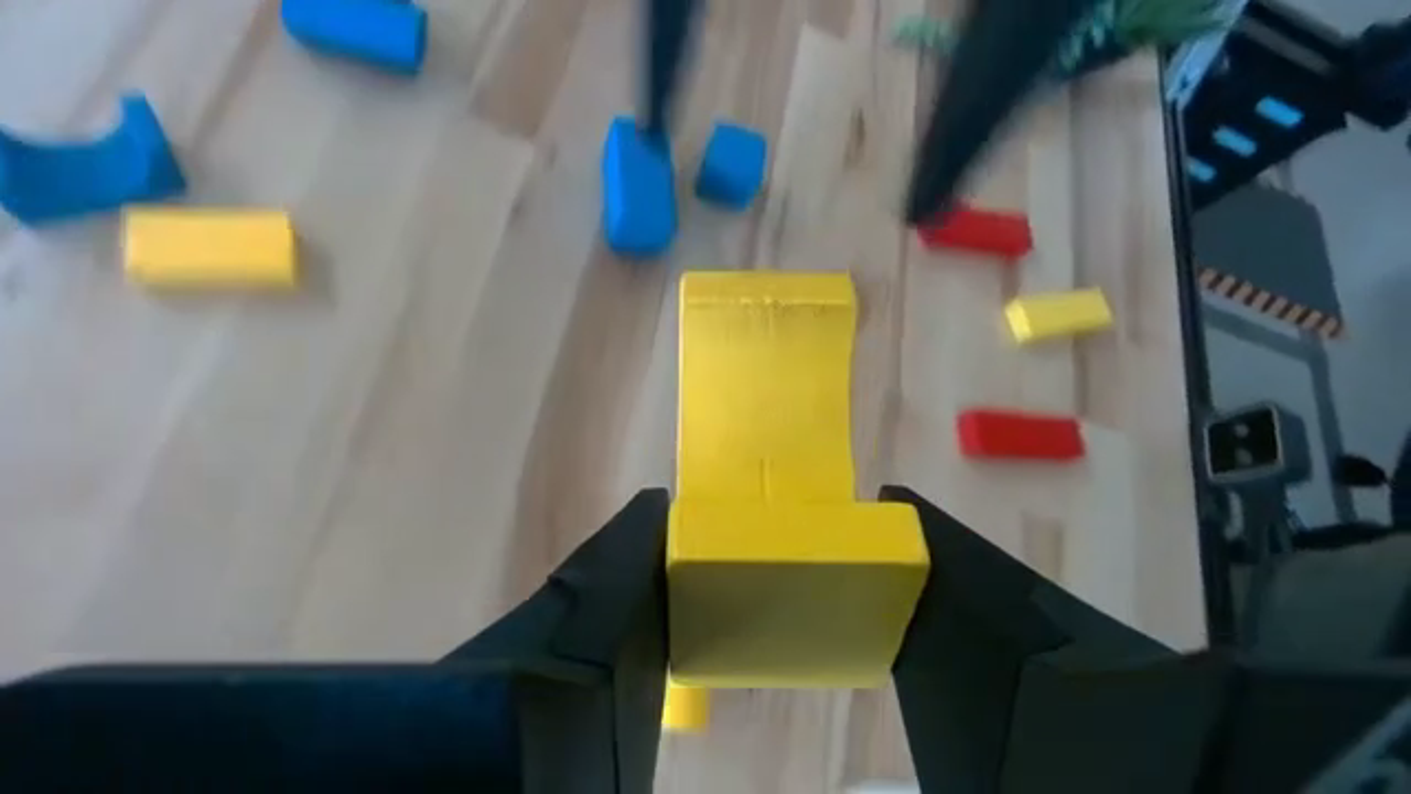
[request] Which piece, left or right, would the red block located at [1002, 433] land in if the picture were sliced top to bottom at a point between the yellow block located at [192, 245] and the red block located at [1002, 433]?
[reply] right
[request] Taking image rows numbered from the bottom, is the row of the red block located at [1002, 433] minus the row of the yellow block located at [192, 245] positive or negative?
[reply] negative
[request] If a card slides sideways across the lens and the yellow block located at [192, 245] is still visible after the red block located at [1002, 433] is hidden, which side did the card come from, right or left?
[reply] right
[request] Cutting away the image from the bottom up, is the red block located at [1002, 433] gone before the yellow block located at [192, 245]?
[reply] yes
